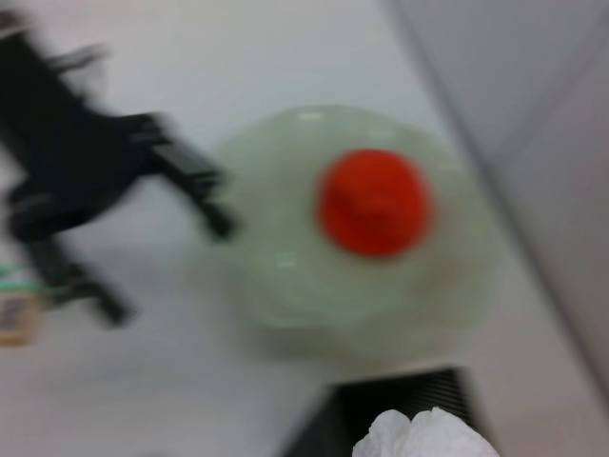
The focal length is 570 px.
[request] camera to the spot at [350, 93] distance pls
In centimetres, please. Just the number.
[reply] 57.0
[request] What's the depth to the spot at [508, 60]? In centimetres, please. Just the number.
[reply] 50.6
[request] How much distance separates the camera from the spot at [468, 38]? In centimetres, please. Just the number.
[reply] 55.3
[request] Is the spot at [384, 198] more distant from the camera than 60 cm?
[reply] No.
[request] What's the camera's distance to the spot at [396, 293]? In centimetres, please. Just the number.
[reply] 43.4
[request] From the camera, how far is the spot at [254, 147]? In centimetres, please. Just the number.
[reply] 43.5
